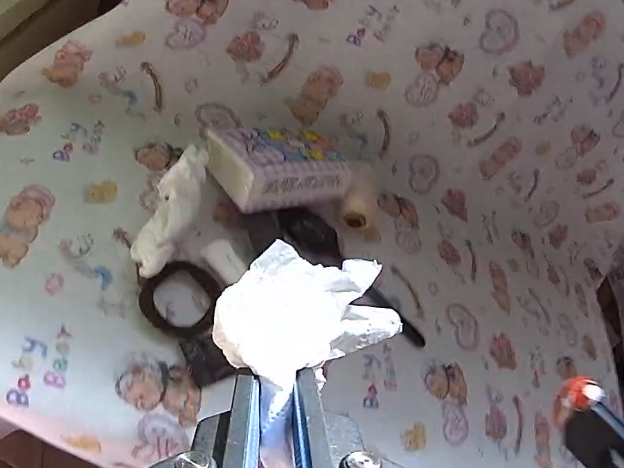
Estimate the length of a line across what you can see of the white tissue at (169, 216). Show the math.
Physical size ~ 6.6 cm
Opposite edges: (144, 277), (199, 148)
Size in the image = sqrt((199 - 144)**2 + (277 - 148)**2) = 140 px
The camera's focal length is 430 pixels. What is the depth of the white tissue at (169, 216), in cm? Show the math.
Depth = focal length * physical size / size in the image = 430 * 6.6 / 140 = 20.3 cm
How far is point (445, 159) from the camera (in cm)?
31.8
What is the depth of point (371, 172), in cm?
27.5
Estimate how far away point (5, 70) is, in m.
0.269
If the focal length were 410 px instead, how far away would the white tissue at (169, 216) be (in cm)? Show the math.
Depth = focal length * physical size / size in the image = 410 * 6.6 / 140 = 19.3 cm
